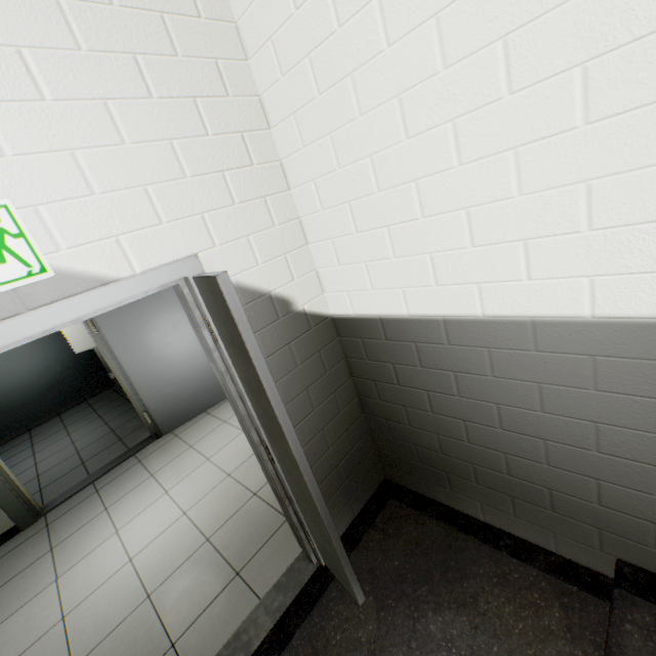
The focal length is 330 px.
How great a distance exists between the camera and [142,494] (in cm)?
354

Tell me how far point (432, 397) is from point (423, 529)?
1.01 meters

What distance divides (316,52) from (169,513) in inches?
148

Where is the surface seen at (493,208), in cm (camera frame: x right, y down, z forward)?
(66, -47, 130)

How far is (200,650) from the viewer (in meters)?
2.00

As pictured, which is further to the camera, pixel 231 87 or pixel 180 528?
pixel 180 528

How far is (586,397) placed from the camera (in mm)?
1396

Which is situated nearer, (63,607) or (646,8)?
(646,8)

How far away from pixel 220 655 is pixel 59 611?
1.59 meters

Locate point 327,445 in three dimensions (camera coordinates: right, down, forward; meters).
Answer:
(0.00, 0.81, 2.27)

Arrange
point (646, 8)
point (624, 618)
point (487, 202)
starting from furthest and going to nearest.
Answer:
point (624, 618) → point (487, 202) → point (646, 8)

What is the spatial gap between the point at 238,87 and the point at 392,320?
58.8 inches

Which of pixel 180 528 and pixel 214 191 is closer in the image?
pixel 214 191

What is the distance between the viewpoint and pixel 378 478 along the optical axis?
2.70m

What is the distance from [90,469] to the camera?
4.35 m

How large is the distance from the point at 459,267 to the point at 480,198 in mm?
304

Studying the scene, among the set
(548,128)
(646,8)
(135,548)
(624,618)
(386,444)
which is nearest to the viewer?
(646,8)

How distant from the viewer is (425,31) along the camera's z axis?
1188 mm

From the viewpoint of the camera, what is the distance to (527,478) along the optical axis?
1.79 metres

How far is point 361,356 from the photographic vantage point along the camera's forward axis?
225 cm

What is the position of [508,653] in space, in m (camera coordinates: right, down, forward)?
(0.87, 1.57, 1.58)

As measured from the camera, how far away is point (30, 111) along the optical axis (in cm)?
117

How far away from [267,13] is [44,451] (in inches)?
264
